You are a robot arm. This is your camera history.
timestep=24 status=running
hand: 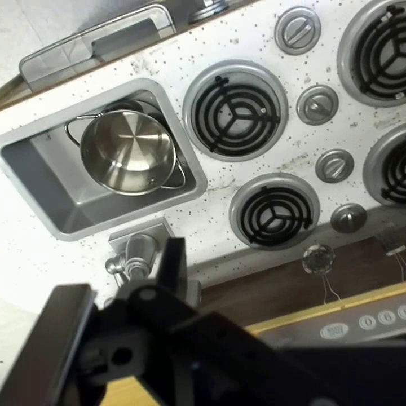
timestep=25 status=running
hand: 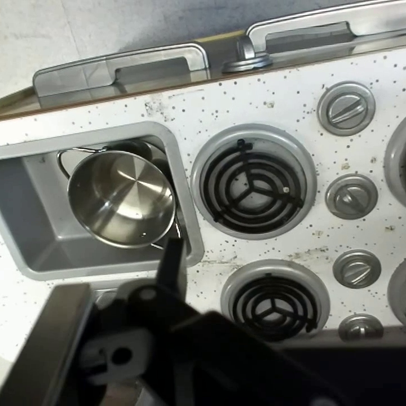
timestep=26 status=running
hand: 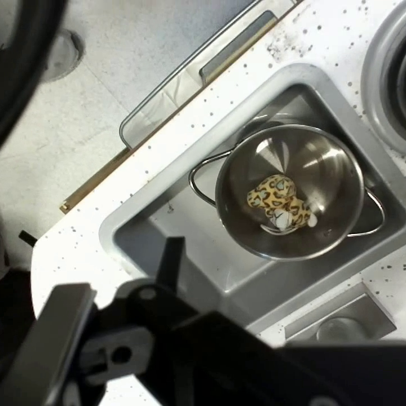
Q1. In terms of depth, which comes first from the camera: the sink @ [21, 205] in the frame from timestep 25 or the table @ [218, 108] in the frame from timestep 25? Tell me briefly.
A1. The table.

